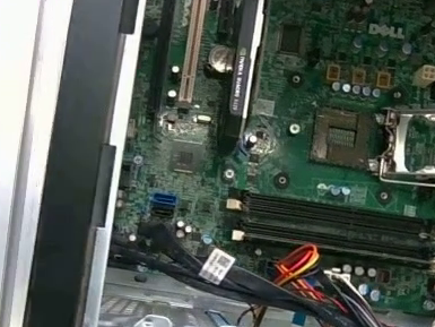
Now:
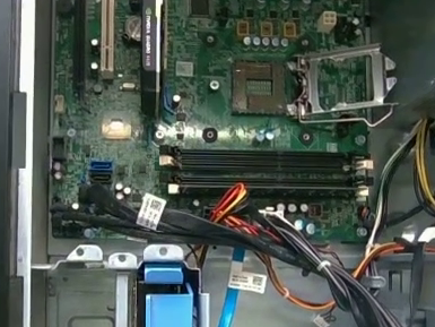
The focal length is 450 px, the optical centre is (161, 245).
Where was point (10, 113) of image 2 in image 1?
[97, 168]
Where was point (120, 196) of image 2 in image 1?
[180, 234]
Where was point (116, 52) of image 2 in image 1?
[196, 81]
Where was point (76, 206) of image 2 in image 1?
[133, 238]
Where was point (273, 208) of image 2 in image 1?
[340, 270]
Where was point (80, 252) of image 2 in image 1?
[148, 322]
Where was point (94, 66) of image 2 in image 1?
[171, 94]
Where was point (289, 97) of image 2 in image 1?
[372, 152]
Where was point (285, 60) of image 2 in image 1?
[373, 111]
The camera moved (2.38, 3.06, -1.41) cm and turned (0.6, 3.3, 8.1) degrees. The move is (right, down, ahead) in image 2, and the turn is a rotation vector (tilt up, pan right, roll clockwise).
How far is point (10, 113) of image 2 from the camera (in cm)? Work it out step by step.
Same point in image 1: (97, 168)
Lens distortion: small
Without the rotation = (97, 168) rotated by (-0.6, -3.3, -8.1) degrees = (61, 184)
Parallax in y = 184 - 113 = 71 px
Pixels from centre = 184 - 245 = -61 px
Depth = (focal length * move down - pixels from centre * move ahead) / parallax = (450 * 3.06 - (-61) * (-1.41)) / 71 = (1377 - 86.01) / 71 = 1290.99 / 71 = 18.2 cm
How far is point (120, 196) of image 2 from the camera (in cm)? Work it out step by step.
Same point in image 1: (180, 234)
Lens distortion: small
Without the rotation = (180, 234) rotated by (-0.6, -3.3, -8.1) degrees = (153, 238)
Parallax in y = 238 - 196 = 42 px
Pixels from centre = 238 - 245 = -7 px
Depth = (focal length * move down - pixels from centre * move ahead) / parallax = (450 * 3.06 - (-7) * (-1.41)) / 42 = (1377 - 9.87) / 42 = 1367.13 / 42 = 32.6 cm
